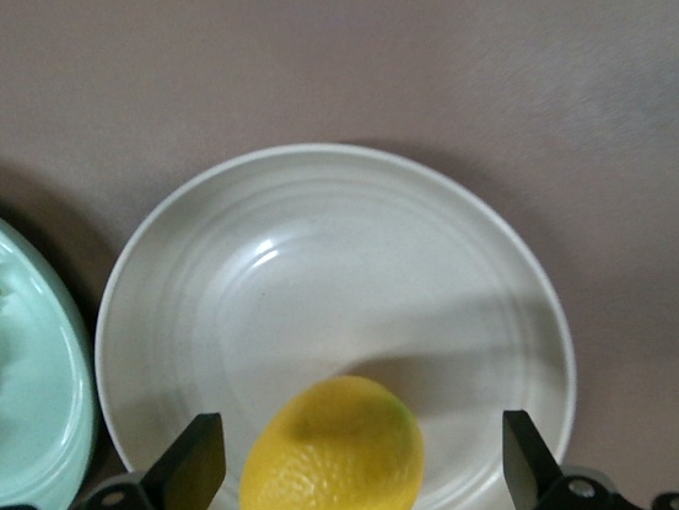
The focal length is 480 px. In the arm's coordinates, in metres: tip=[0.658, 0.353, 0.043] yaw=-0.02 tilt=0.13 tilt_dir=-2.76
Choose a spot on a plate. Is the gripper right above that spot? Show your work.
Plate: at (332, 268)
Where the gripper would land: (369, 402)
Offset right in the image ≈ -0.021 m
Offset up in the image ≈ 0.044 m
Image right, in the arm's axes = (cos(yaw), sin(yaw)) = (cos(-0.02), sin(-0.02)) = (1.000, -0.020)
Image up, in the arm's axes = (-sin(yaw), cos(yaw)) = (0.020, 1.000)
Move = offset right × image right + offset up × image up = -0.021 × (1.000, -0.020) + 0.044 × (0.020, 1.000) = (-0.020, 0.044) m
Target = tip + move = (0.658, 0.353) + (-0.020, 0.044) = (0.638, 0.397) m
Distance to move = √((-0.020)² + 0.044²) = 0.048 m
Lined up (within 0.02 m)? 0.048 ≥ 0.02, so no
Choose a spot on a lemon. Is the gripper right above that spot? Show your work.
Lemon: at (332, 471)
Where the gripper would land: (369, 402)
Offset right in the image ≈ -0.010 m
Offset up in the image ≈ -0.013 m
Image right, in the arm's axes = (cos(yaw), sin(yaw)) = (cos(-0.02), sin(-0.02)) = (1.000, -0.020)
Image up, in the arm's axes = (-sin(yaw), cos(yaw)) = (0.020, 1.000)
Move = offset right × image right + offset up × image up = -0.010 × (1.000, -0.020) + (-0.013) × (0.020, 1.000) = (-0.010, -0.013) m
Target = tip + move = (0.658, 0.353) + (-0.010, -0.013) = (0.648, 0.340) m
Distance to move = √((-0.010)² + (-0.013)²) = 0.016 m
Lined up (within 0.02 m)? 0.016 < 0.02, so yes
